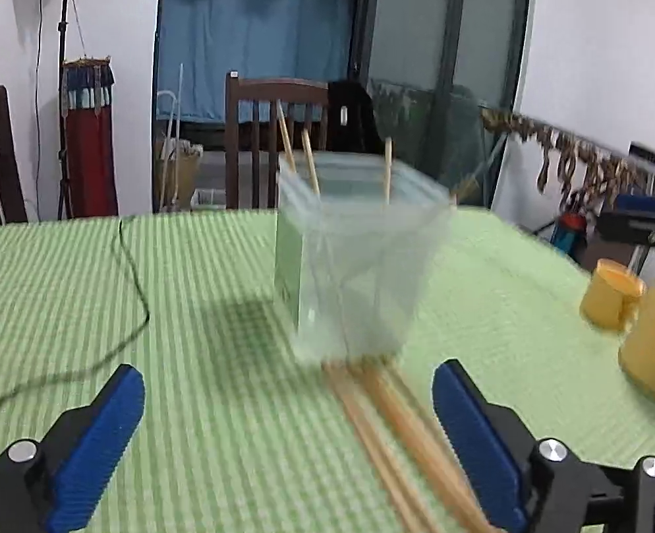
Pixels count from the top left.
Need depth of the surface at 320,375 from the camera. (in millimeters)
398

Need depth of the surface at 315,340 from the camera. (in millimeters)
399

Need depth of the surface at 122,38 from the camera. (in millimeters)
1420

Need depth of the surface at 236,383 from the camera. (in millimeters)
370

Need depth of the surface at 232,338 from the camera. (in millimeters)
424

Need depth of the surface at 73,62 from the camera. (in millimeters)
1241

